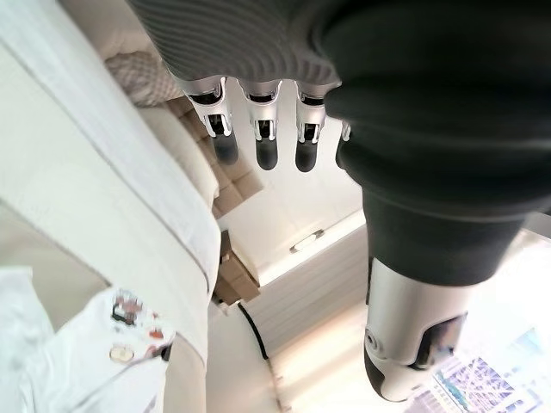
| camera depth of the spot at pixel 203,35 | 66 millimeters |
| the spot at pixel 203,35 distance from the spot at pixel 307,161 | 108 millimeters |
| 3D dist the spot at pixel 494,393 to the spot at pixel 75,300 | 2350 millimeters |
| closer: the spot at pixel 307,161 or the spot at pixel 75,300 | the spot at pixel 307,161 |
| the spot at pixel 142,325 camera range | 456 millimeters |
